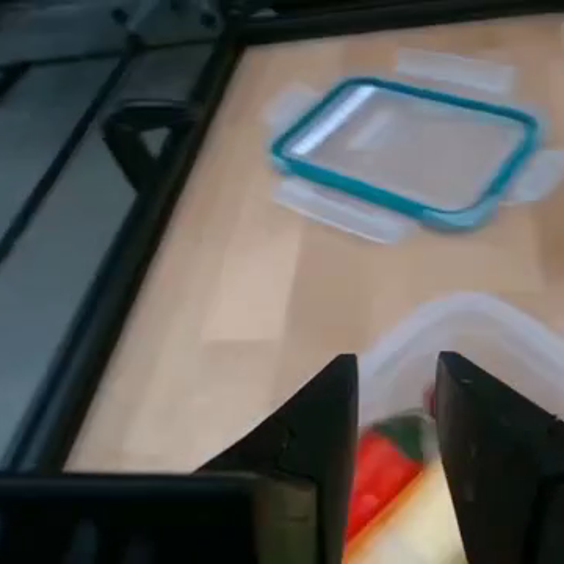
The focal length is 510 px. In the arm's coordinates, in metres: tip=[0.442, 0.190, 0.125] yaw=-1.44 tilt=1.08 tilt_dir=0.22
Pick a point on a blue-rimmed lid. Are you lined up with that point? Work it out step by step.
Blue-rimmed lid: at (406, 152)
Where the gripper would land if it went straight down: (430, 515)
Gap right in the image: about 0.008 m (measured parallel to the ground, though from here the point appears left of the landing spot)
Gap up in the image: about 0.242 m
Image right, in the arm's axes = (cos(yaw), sin(yaw)) = (cos(-1.44), sin(-1.44)) = (0.130, -0.991)
Image up, in the arm's axes = (-sin(yaw), cos(yaw)) = (0.991, 0.130)
Move = gap right * image right + gap up * image up = 0.008 * (0.130, -0.991) + 0.242 * (0.991, 0.130) = (0.241, 0.024) m
New position = tip + move = (0.442, 0.190) + (0.241, 0.024) = (0.683, 0.214) m
Length of the move = sqrt(0.241^2 + 0.024^2) = 0.242 m
Lined up (within 0.02 m)? 0.242 >= 0.02, so no
